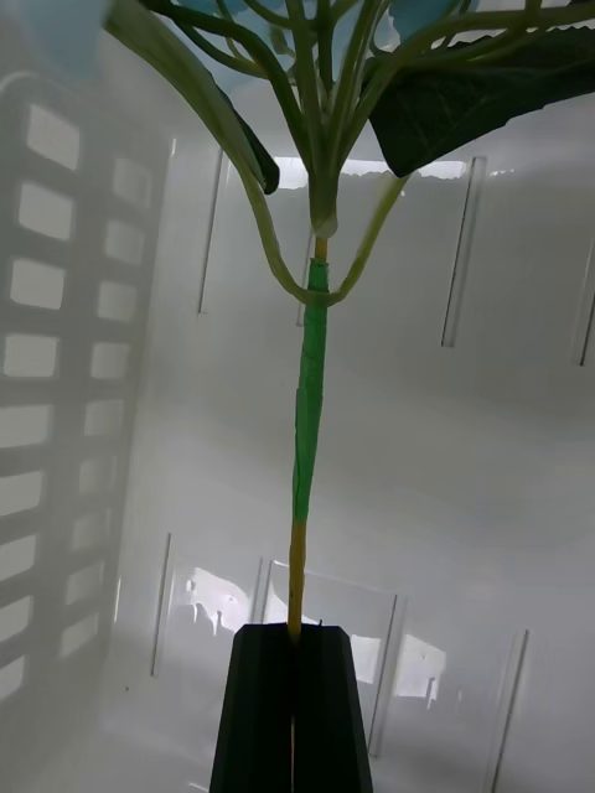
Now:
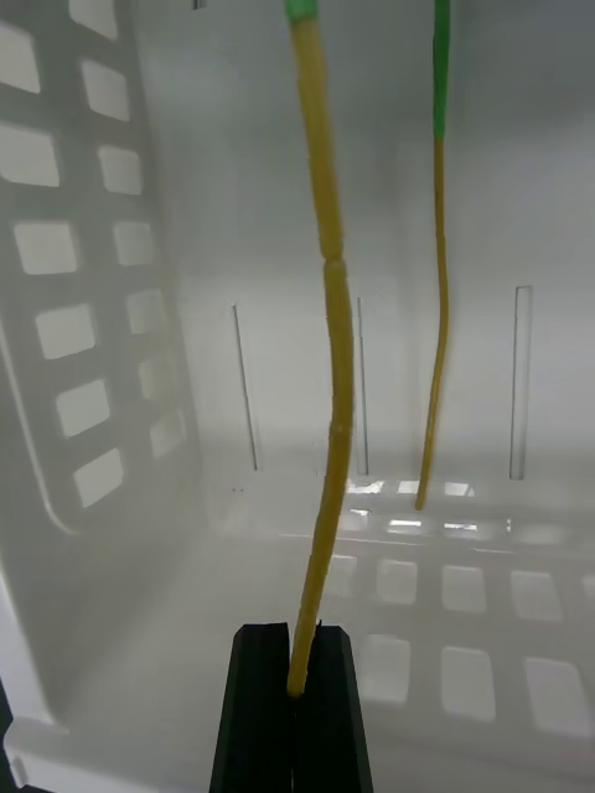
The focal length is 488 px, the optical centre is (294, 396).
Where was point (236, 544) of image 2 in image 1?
[111, 744]
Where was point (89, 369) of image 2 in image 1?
[21, 582]
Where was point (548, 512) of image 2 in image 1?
out of view
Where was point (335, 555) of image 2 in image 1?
[198, 786]
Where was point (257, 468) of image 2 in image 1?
[152, 674]
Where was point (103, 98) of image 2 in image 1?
[108, 359]
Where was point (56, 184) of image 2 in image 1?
[44, 433]
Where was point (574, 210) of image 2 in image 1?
[451, 549]
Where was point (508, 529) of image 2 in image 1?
out of view
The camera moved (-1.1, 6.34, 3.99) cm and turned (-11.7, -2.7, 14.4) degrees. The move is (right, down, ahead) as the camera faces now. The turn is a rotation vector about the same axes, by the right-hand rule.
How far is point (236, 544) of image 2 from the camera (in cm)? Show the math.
In image 1: (111, 744)
Lens distortion: too large to triangulate
Depth ~ 22.2 cm
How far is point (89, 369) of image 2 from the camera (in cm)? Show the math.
In image 1: (21, 582)
Lens distortion: small
Corrected for the turn = (21, 582) rotated by (11.7, 2.7, -14.4) degrees = (104, 526)
Disparity in y = 526 - 369 = 157 px
Pixels from centre = 526 - 396 = 130 px
Depth = (focal length * move down - pixels from centre * move ahead) / disparity = (488 * 6.34 - 130 * 3.99) / 157 = (3093.92 - 518.7) / 157 = 2575.22 / 157 = 16.4 cm
